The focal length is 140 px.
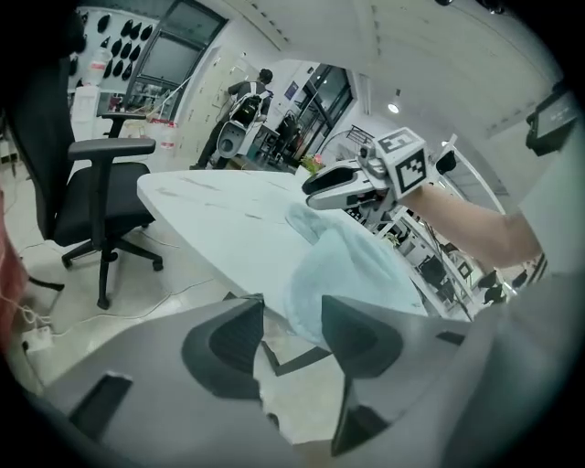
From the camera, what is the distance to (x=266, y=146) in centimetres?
334.8

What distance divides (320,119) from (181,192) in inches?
246.26

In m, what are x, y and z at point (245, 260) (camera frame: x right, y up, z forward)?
(-0.046, -0.029, 0.129)

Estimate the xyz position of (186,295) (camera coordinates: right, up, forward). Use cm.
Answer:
(-60.3, -37.1, 62.9)

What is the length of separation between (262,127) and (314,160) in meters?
2.99

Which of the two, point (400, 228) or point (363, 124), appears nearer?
point (400, 228)

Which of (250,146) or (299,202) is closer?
(299,202)

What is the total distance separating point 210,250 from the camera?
0.11 metres

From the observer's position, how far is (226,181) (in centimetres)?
23.8

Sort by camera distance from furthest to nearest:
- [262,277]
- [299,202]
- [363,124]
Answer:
[363,124] > [299,202] > [262,277]

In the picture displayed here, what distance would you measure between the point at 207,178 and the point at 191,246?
154 millimetres

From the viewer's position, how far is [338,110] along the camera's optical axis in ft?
15.38

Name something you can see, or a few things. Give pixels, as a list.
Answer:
- person (248, 101)

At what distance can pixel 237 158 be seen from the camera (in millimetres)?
2360

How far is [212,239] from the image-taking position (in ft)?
0.41

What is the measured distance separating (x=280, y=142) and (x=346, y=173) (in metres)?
4.09

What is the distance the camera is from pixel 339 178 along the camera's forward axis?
9.37 inches

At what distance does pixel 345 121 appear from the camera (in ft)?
16.82
